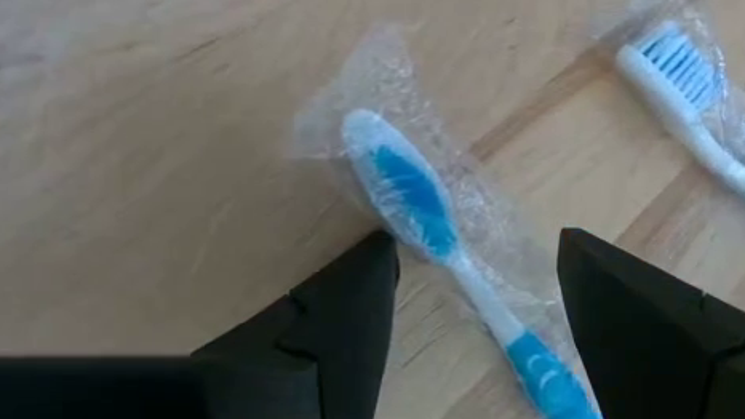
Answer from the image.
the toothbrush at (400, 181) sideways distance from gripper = left: 15 mm
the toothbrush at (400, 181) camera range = 96 mm
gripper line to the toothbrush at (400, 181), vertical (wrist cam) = up: 18 mm
